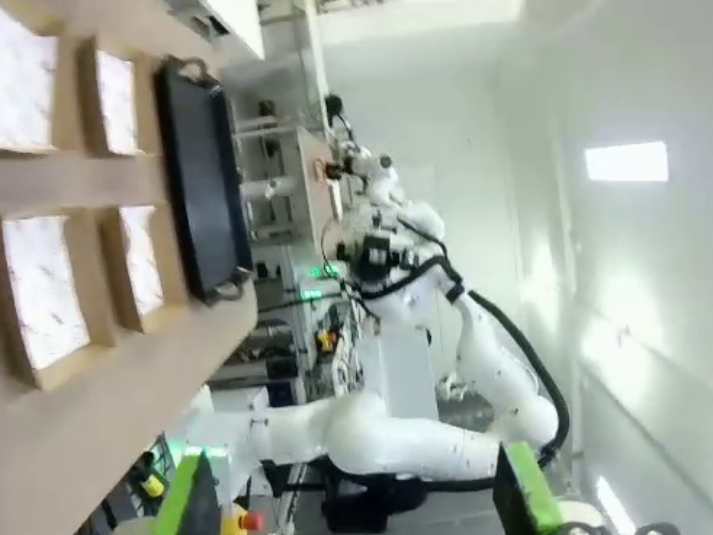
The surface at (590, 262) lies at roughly one hundred forty-one inches from the camera.
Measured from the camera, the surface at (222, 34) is fifty-four inches away.
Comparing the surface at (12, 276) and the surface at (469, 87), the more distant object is the surface at (469, 87).
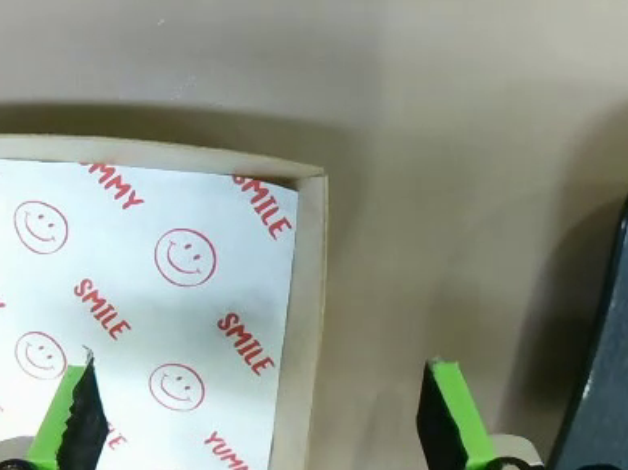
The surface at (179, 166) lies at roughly six inches from the camera.
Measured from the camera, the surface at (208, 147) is six inches away.
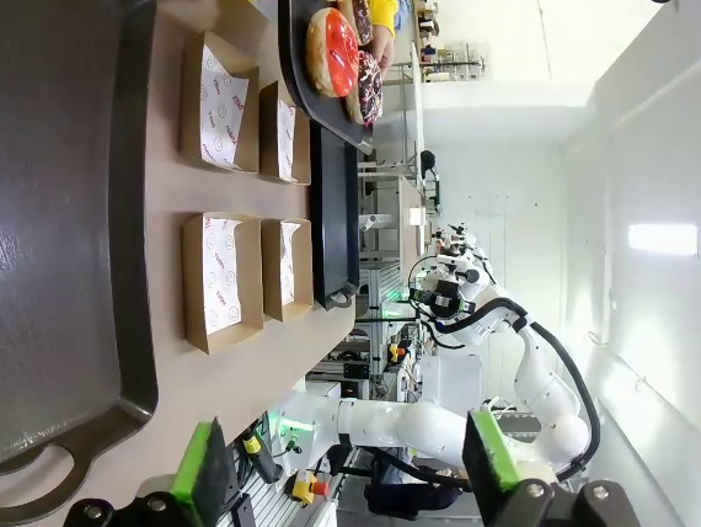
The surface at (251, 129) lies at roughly twenty-three inches from the camera.
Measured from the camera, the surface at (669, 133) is ninety-eight inches away.
